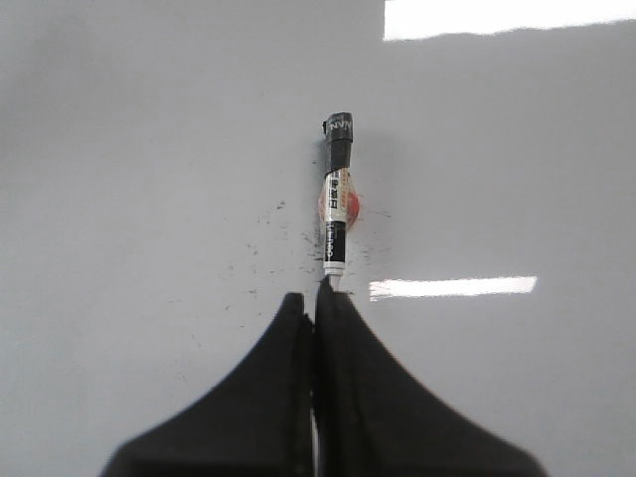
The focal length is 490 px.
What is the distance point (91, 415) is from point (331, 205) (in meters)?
0.22

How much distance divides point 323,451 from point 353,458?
0.106 ft

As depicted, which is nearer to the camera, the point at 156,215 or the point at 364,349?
the point at 364,349

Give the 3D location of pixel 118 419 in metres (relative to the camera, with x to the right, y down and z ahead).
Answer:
(-0.135, 0.137, 0.332)

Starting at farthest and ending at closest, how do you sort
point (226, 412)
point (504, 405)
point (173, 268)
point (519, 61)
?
1. point (519, 61)
2. point (173, 268)
3. point (504, 405)
4. point (226, 412)

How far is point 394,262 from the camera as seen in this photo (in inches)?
13.78

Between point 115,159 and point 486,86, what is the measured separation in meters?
0.29

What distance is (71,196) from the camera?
0.37 m

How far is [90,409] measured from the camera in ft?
1.10

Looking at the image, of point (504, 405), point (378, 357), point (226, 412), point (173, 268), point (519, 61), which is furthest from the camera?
point (519, 61)

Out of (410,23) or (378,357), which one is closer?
(378,357)

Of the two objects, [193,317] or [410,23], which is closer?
[193,317]

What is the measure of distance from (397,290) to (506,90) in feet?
0.57

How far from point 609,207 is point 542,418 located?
15.5cm

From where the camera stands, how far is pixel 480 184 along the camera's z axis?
359mm

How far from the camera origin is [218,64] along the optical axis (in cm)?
38.7

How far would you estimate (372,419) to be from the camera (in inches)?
2.64

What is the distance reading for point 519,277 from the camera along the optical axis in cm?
34.4

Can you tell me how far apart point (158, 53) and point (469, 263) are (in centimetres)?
29.0

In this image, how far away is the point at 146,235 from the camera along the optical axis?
0.36 metres

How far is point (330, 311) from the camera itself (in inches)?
4.37

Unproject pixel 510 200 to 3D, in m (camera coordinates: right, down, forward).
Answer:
(0.139, -0.012, 0.356)

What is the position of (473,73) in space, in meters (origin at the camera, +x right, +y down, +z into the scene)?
(0.119, -0.110, 0.377)
